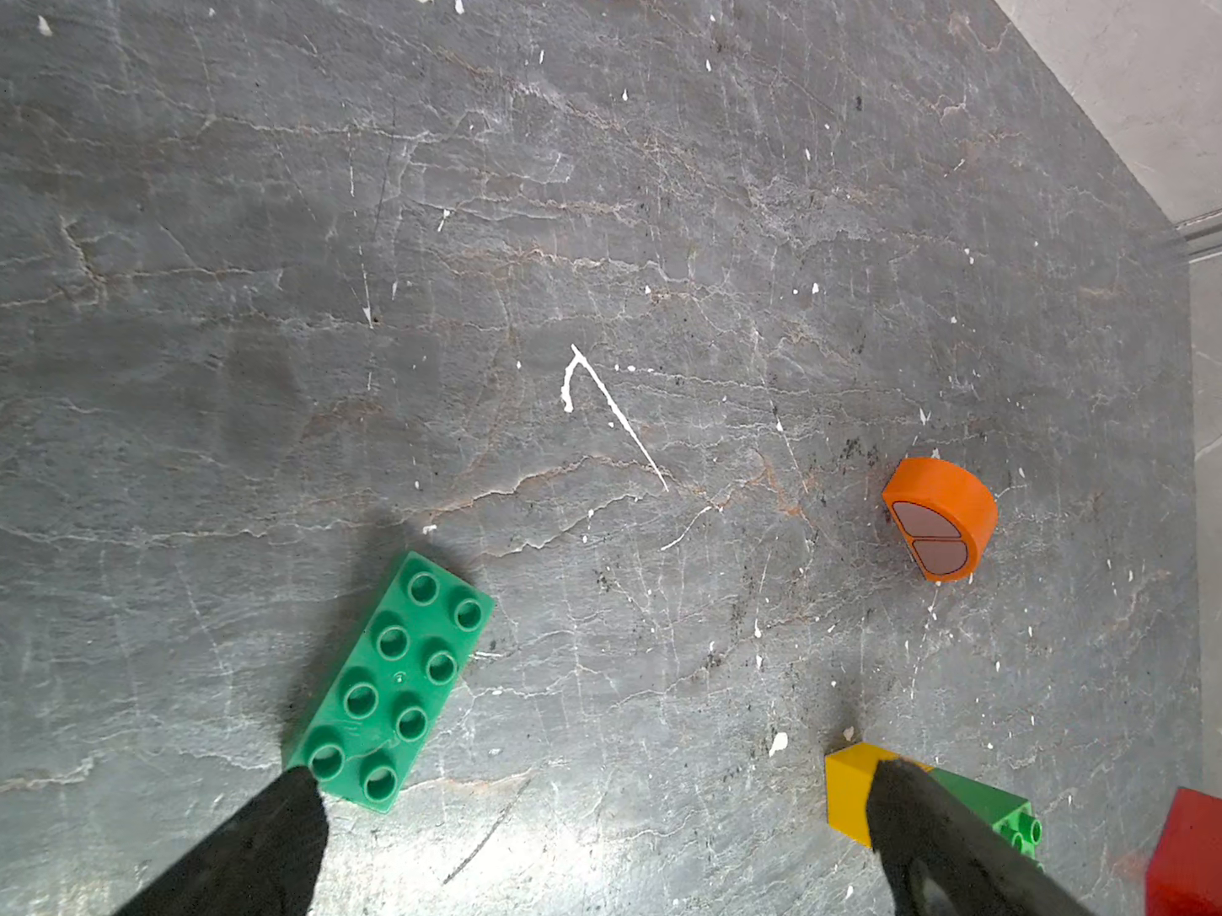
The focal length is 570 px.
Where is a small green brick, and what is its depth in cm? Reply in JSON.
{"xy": [359, 742], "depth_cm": 15.9}
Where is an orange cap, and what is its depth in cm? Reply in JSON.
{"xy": [943, 507], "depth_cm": 29.9}
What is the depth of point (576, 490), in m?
0.220
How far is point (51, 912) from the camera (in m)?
0.139
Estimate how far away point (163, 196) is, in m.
0.159
